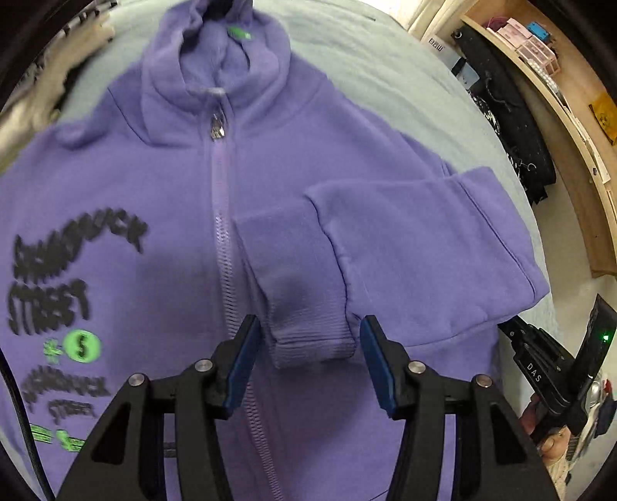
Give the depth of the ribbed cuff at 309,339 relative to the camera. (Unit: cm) The depth is 11.8 centimeters.
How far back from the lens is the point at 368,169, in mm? Maybe 172 millimeters.
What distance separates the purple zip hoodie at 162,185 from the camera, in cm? That's 12.3 centimeters.
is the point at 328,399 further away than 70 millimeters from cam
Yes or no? yes
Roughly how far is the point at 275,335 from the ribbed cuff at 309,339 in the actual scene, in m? That's roughly 0.018 meters.
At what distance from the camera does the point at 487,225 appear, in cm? The point at 487,225 sits about 17.9 centimeters away.
